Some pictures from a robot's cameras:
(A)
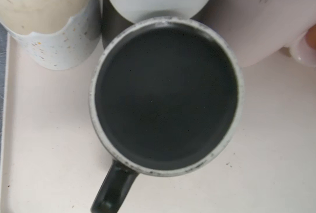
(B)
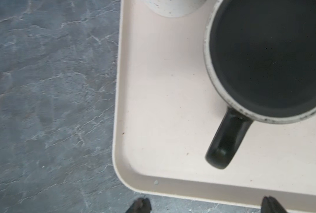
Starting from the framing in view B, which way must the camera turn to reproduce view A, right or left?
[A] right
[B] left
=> A
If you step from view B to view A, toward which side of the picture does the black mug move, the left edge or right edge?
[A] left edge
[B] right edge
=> A
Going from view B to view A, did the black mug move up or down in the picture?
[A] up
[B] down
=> B
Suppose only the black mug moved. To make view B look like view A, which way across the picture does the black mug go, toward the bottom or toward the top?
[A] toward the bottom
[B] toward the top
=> A
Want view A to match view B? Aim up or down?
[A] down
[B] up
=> A
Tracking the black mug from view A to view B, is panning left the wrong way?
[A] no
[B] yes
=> B
